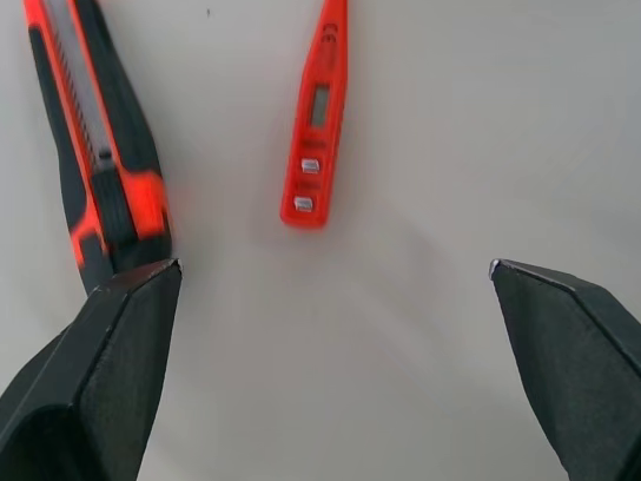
Q1. Pixel <365, 18> to pixel <412, 278>, how far, in cm? Number only.
A1. 10.4

Q2. What's the straight distance from pixel <289, 149> over to pixel <78, 175>, in cm? Number only.
A2. 8.2

Q3. how far between pixel <417, 236> and pixel <117, 41>
Measure in cm. Number only.
A3. 15.1

Q4. distance camera pixel <163, 151>
Measure in cm. Number only.
A4. 19.1

Q5. Does pixel <365, 18> fall at a range of less than 40cm from the camera?
A5. Yes.

Q6. Where along the depth axis is pixel <289, 149>, counting from the camera, in cm? Number only.
A6. 18.4

Q7. is pixel <117, 41> closer than 50cm to the camera
A7. Yes.

